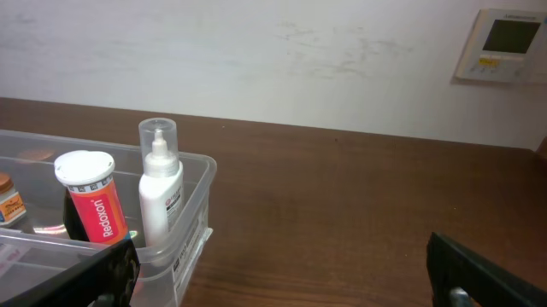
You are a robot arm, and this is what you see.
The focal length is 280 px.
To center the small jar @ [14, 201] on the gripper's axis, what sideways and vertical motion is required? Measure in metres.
0.283 m left, then 0.103 m down
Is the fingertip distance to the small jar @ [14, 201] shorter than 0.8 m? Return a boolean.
true
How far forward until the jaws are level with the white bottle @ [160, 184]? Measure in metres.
around 0.132 m
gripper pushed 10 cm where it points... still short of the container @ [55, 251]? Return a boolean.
false
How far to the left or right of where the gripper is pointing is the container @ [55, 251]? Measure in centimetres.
14.1 cm left
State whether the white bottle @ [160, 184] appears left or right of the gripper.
left
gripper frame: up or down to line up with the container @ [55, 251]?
down
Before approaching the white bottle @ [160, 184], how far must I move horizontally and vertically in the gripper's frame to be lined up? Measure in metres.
0.096 m left, then 0.053 m down
